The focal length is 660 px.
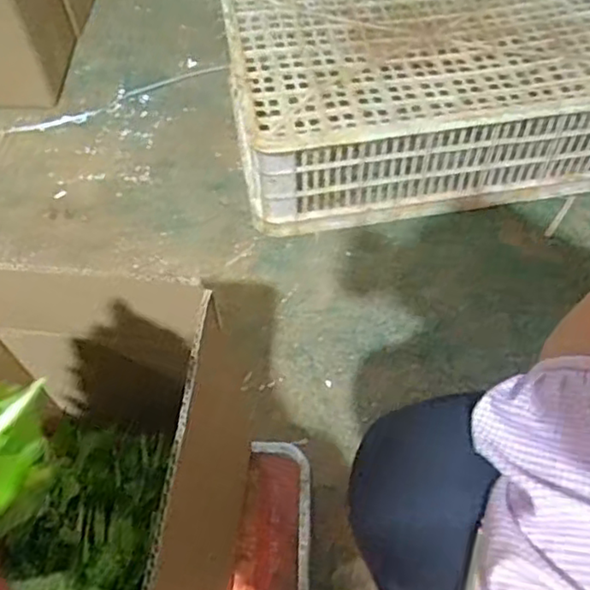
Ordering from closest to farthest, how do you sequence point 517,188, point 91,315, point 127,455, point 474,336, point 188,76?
point 91,315
point 127,455
point 474,336
point 517,188
point 188,76

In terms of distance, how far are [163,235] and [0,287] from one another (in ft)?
1.610

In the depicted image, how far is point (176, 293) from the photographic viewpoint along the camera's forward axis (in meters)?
0.443

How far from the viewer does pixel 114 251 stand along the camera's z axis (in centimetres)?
93.8

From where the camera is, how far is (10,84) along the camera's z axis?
1045mm

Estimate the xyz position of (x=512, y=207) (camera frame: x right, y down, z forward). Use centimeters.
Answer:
(32.0, -12.9, 96.1)

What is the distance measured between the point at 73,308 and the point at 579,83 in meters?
0.734

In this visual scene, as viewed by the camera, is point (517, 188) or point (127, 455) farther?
point (517, 188)

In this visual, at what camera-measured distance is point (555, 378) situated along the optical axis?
1.073 ft

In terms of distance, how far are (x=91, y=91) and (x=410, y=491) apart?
3.102 ft

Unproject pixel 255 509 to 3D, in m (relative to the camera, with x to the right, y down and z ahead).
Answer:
(-0.039, 0.209, 0.661)

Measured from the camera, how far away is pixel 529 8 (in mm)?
966

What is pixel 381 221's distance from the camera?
3.101 feet

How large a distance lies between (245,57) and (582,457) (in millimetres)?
749

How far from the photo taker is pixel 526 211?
964mm

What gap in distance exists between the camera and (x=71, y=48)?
1.130 metres

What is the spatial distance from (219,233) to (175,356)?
451mm

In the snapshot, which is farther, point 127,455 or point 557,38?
point 557,38

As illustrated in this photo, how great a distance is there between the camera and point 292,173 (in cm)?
86.1

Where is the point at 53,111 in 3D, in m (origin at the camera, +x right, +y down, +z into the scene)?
(-0.395, -0.301, 1.089)

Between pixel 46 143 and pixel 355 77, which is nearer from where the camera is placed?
pixel 355 77

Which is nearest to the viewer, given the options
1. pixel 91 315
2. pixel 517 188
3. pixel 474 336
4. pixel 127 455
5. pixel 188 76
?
pixel 91 315

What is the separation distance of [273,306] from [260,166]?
18.5cm
